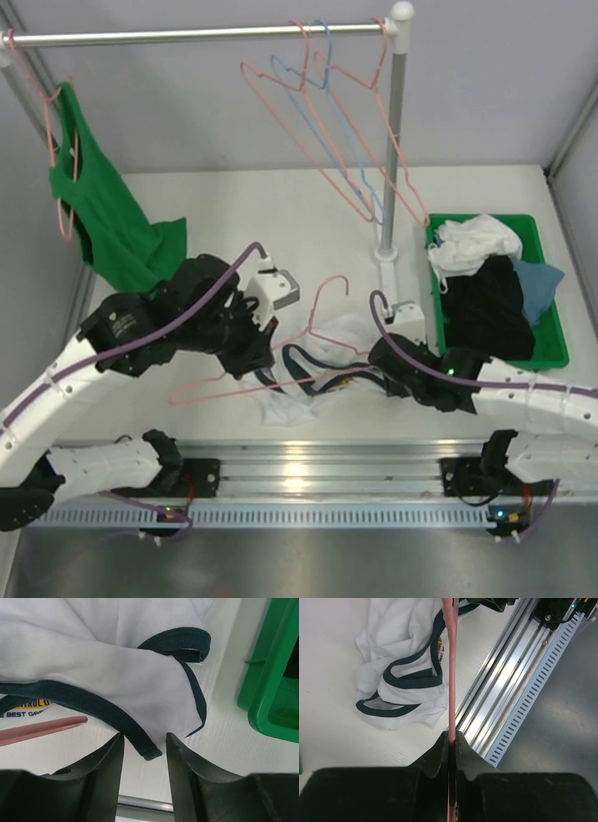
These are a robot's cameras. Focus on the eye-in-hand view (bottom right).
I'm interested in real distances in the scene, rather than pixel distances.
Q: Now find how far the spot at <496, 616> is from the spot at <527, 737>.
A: 11.5 in
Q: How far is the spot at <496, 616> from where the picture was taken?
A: 15.8 in
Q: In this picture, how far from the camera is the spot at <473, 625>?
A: 15.5 in
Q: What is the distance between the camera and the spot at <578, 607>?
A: 17.0 in
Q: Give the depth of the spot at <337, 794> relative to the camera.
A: 1.2 in
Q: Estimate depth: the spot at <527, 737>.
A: 17.6 in
